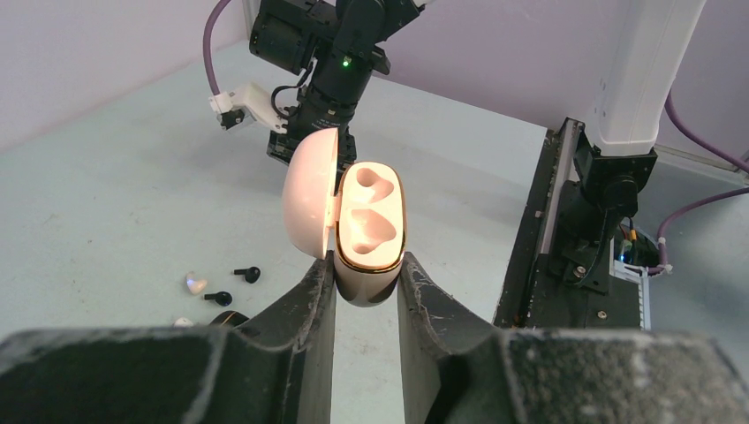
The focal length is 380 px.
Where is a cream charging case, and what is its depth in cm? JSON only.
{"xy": [362, 211], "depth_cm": 12.7}
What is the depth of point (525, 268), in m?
0.478
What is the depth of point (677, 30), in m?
0.310
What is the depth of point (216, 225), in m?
0.475
